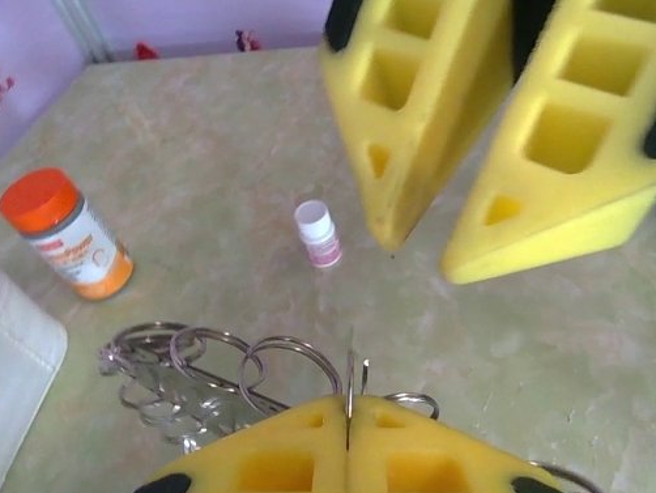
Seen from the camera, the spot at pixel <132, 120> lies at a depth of 63.1 cm.
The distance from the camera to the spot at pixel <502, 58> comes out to 11.2 cm.
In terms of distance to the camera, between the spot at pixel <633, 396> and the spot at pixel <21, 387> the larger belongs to the spot at pixel <21, 387>.
